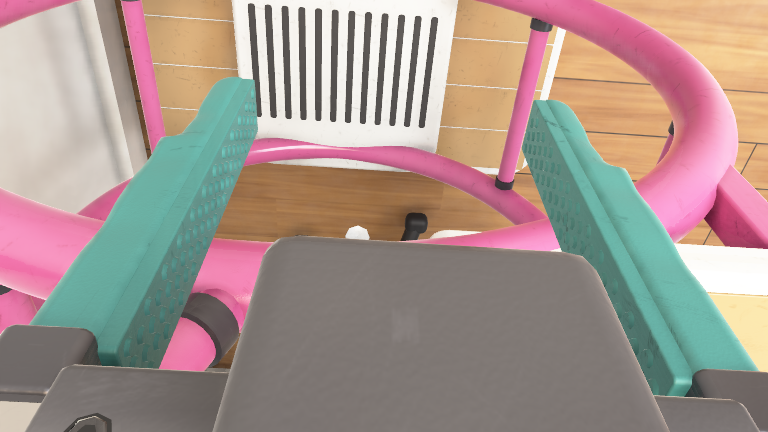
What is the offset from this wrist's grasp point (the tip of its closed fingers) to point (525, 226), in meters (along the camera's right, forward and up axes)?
(0.077, 0.147, -0.036)

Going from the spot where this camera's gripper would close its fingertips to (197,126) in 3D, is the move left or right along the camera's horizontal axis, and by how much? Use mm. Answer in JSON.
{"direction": "left", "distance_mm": 47}

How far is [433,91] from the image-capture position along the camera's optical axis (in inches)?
39.81

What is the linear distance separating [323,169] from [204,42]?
47.3cm

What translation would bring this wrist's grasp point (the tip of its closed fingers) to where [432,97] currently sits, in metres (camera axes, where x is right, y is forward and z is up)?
(0.087, 0.852, 0.188)

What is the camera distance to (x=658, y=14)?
119.0cm

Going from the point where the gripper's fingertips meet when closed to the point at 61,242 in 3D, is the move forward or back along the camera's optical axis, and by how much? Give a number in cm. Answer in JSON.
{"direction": "forward", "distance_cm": 10.9}

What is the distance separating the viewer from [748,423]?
64mm

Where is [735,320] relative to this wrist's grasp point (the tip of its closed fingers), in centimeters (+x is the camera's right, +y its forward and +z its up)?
(19.7, 14.8, -9.0)

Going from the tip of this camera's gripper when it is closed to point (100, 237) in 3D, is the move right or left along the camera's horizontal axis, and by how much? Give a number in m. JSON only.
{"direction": "left", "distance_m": 0.053}

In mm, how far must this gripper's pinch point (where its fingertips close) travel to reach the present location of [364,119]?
891

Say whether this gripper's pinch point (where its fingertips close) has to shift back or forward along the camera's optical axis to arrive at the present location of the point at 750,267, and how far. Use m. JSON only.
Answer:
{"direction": "forward", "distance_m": 0.135}

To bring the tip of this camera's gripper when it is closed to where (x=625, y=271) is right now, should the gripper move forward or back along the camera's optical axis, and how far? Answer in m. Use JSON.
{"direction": "back", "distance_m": 0.065}

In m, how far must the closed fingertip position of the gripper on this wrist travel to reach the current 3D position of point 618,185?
0.069

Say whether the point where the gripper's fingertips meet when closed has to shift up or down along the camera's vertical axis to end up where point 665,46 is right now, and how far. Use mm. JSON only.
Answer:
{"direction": "up", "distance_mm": 154}

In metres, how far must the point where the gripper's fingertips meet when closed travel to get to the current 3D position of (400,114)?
0.888

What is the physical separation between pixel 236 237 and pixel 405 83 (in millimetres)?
779

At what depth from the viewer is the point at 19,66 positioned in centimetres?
93.2

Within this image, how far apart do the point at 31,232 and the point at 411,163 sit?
0.826 m

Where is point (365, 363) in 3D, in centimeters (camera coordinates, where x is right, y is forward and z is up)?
(-0.1, 4.0, -1.1)
